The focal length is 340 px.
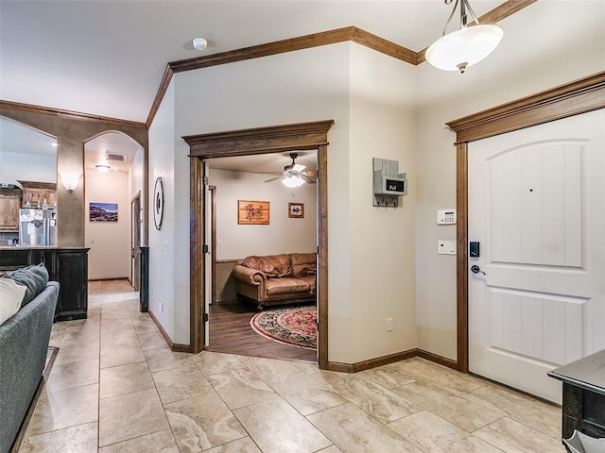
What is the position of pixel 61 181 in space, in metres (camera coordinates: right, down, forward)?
(-3.52, -0.66, 4.93)

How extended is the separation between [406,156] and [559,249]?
1.48 m

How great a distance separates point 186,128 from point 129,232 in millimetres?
6611

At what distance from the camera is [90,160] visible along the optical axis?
7742 millimetres

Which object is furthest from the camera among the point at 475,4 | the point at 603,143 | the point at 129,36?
the point at 129,36

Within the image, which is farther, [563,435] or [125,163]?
[125,163]

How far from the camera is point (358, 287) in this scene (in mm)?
2990

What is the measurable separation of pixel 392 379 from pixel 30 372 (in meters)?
2.61

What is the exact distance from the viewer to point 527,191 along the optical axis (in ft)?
8.30

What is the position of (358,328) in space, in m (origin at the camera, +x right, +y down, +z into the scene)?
(0.50, 0.91, 2.99)

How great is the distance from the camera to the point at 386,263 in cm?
315

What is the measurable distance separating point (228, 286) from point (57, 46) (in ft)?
13.9

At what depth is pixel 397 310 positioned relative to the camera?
10.6 ft

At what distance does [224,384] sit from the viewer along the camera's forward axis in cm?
273

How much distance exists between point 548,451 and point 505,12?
3039mm

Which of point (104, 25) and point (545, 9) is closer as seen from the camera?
point (545, 9)

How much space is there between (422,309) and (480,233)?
0.93m

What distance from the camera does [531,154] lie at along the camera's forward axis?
8.22 ft

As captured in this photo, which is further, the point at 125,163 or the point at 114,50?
the point at 125,163

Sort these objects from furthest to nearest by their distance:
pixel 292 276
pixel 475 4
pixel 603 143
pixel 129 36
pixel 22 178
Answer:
pixel 22 178 > pixel 292 276 > pixel 129 36 > pixel 475 4 > pixel 603 143

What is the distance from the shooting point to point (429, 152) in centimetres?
323

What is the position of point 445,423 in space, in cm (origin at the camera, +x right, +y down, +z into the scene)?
(91, 126, 215)

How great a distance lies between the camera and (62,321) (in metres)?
4.62
